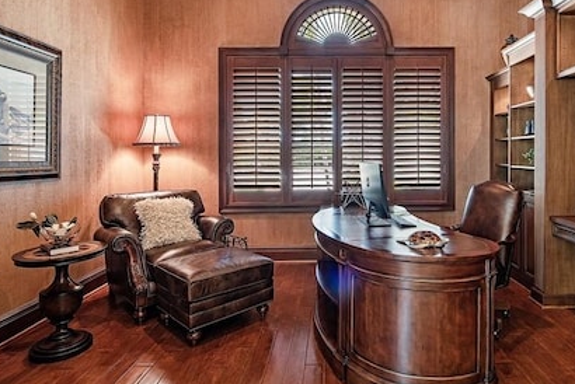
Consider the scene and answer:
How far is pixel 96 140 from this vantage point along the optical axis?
420 cm

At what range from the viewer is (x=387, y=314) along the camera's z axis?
7.02 feet

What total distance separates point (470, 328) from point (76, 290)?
8.18ft

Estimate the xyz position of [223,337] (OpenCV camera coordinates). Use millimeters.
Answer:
(-438, 1035, 3129)

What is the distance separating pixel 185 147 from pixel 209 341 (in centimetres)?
263

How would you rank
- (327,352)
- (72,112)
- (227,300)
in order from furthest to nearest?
1. (72,112)
2. (227,300)
3. (327,352)

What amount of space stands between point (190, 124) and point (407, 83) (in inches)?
105

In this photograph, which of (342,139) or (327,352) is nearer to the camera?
(327,352)

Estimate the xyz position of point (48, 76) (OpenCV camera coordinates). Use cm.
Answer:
(-190, -95, 347)

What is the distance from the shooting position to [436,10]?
4.52 m

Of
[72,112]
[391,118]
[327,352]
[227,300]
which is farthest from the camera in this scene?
[391,118]

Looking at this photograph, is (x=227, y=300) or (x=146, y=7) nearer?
(x=227, y=300)

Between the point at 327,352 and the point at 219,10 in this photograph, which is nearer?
the point at 327,352

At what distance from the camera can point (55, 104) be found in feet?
11.7

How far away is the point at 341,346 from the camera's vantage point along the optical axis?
8.03ft

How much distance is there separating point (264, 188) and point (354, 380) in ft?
9.53

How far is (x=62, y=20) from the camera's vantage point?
3.59 metres

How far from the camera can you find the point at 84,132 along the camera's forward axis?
13.1ft

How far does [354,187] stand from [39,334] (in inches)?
123

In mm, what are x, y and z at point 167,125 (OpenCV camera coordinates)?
(-1277, -744, 4570)

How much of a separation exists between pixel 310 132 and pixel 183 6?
84.7 inches

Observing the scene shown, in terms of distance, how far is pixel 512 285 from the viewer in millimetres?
4000

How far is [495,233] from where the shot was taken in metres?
2.81
